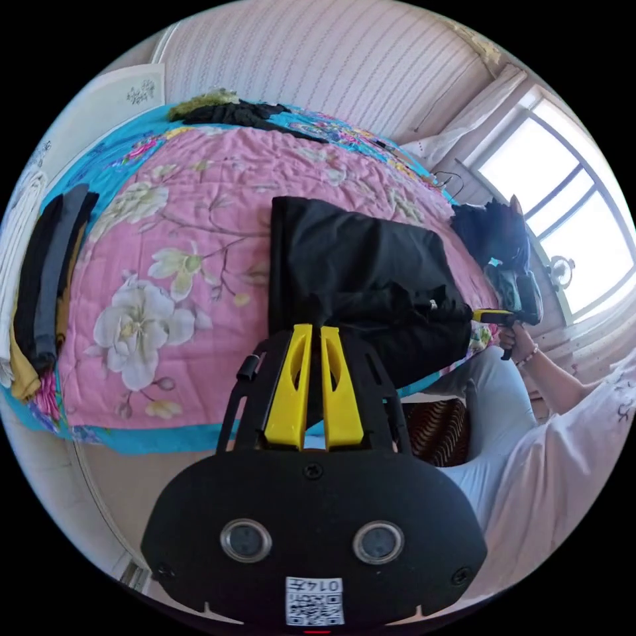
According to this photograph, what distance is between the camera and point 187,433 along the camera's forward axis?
0.17 m

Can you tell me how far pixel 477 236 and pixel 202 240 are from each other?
3.348 feet

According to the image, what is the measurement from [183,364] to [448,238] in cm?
88.8

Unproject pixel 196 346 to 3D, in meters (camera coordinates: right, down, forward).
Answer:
(-0.138, 0.026, 0.177)

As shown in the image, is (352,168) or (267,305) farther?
(352,168)

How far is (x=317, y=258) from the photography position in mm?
264

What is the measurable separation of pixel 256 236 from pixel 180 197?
189mm

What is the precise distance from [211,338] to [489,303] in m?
0.87

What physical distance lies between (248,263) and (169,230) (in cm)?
13.9

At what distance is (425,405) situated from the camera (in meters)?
0.45

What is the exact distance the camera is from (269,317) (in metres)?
0.22

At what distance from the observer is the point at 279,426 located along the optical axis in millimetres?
62

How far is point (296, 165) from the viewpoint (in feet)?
1.30

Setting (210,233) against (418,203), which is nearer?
(210,233)

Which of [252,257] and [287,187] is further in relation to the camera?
[287,187]

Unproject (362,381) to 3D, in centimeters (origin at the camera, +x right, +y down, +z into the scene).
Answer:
(1.9, 2.7, 8.2)

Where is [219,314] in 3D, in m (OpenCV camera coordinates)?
(-0.120, -0.010, 0.198)

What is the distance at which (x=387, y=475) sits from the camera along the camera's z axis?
43mm

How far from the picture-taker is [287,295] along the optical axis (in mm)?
235

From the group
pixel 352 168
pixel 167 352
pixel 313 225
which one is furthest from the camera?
pixel 352 168

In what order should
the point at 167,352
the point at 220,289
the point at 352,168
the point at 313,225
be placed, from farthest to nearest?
1. the point at 352,168
2. the point at 313,225
3. the point at 220,289
4. the point at 167,352

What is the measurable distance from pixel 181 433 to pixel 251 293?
205 millimetres

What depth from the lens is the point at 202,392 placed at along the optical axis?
0.563ft
